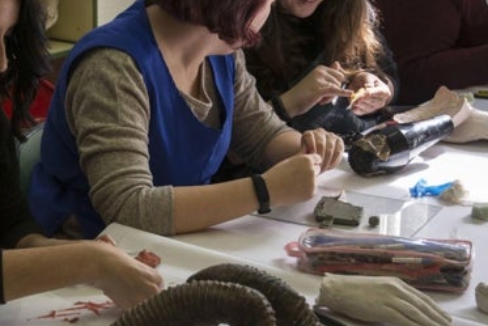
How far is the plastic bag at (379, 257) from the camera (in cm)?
135.7
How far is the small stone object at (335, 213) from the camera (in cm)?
159.0
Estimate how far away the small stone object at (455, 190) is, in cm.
168.0
